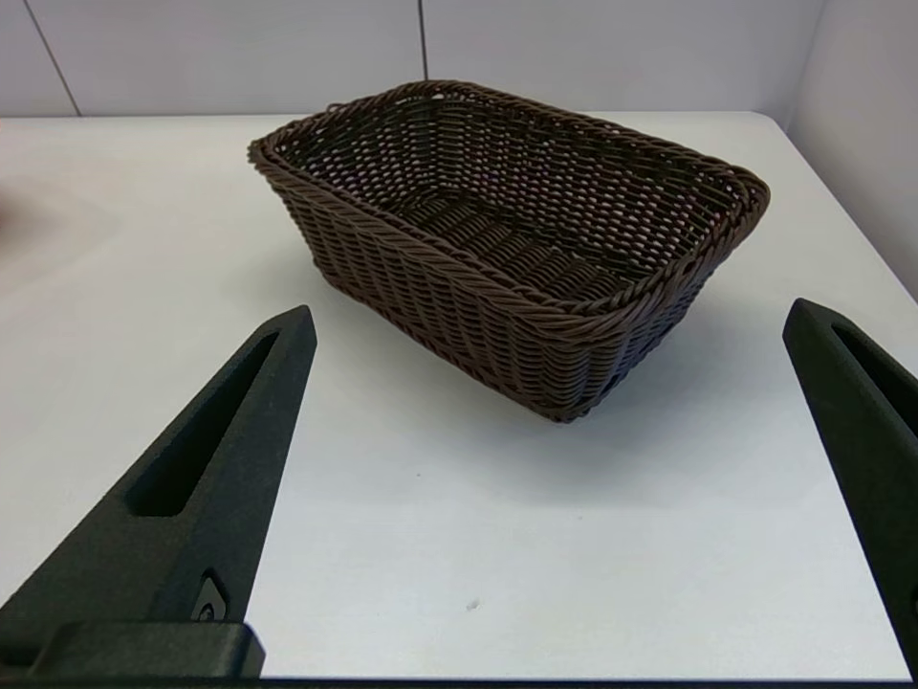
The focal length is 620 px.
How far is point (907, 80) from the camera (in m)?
0.535
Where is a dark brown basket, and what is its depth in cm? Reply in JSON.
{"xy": [517, 223], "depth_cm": 55.0}
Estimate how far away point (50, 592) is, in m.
0.067
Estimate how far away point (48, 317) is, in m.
0.491
